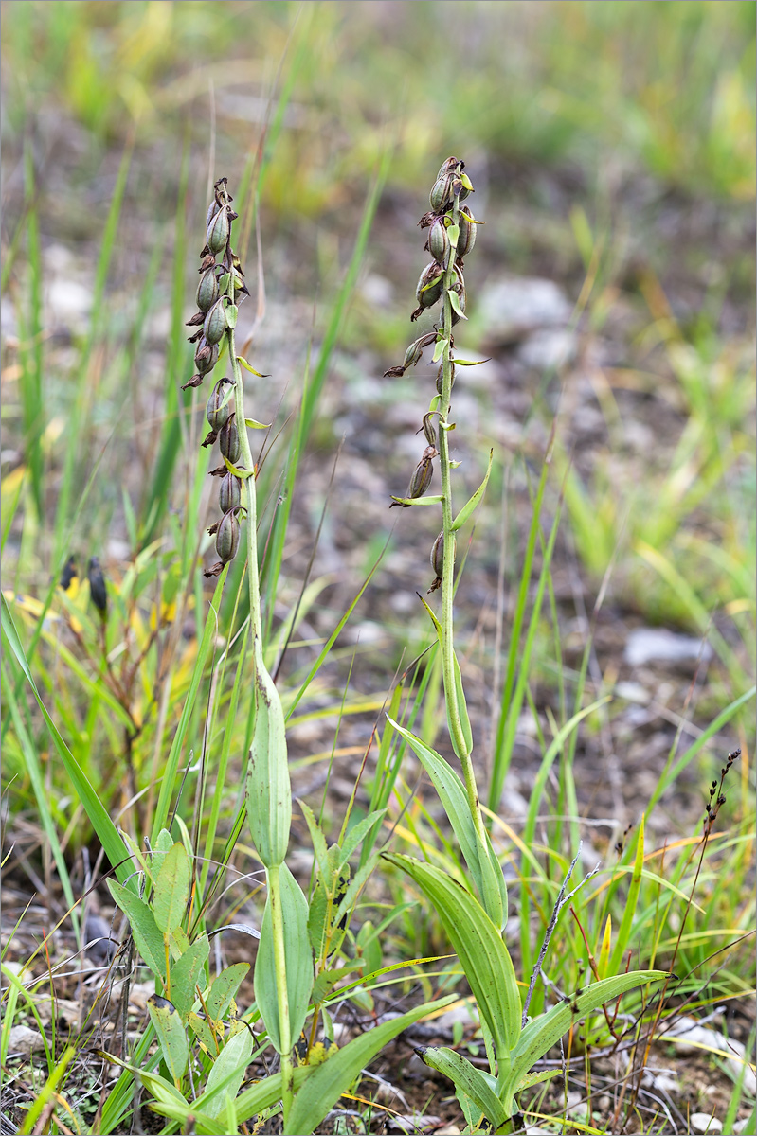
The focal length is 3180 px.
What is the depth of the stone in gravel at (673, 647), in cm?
193.4
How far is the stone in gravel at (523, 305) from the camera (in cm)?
287.4
